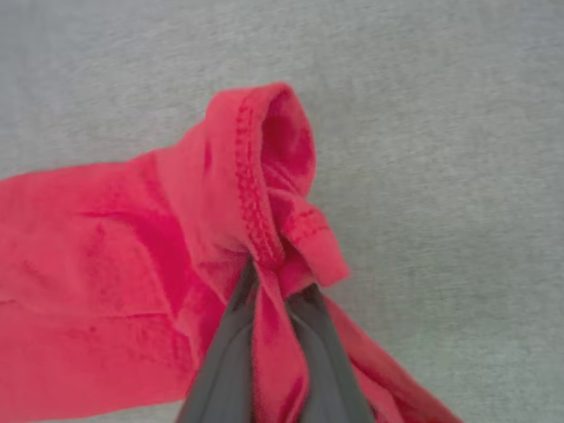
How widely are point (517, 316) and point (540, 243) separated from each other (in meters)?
0.035

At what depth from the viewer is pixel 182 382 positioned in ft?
0.549

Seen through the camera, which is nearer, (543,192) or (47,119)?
(543,192)

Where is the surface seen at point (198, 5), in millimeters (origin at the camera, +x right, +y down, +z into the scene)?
(-56, -138, 207)

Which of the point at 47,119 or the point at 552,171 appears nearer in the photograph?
the point at 552,171

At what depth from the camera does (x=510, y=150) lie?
6.32 inches

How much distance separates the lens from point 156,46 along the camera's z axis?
0.679 ft

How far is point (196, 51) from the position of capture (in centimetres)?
20.0

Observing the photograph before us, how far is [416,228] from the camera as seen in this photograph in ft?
0.534

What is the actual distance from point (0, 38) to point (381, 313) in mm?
356

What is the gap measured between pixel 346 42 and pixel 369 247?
0.118m

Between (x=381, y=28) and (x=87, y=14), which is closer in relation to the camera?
(x=381, y=28)

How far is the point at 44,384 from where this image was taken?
0.582 ft

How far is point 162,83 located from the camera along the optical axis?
20.0cm

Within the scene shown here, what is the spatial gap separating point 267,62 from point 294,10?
0.038 meters

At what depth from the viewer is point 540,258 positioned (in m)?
0.151

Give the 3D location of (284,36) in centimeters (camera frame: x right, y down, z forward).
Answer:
(0.2, -10.5, 19.0)

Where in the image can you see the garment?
(112, 264)
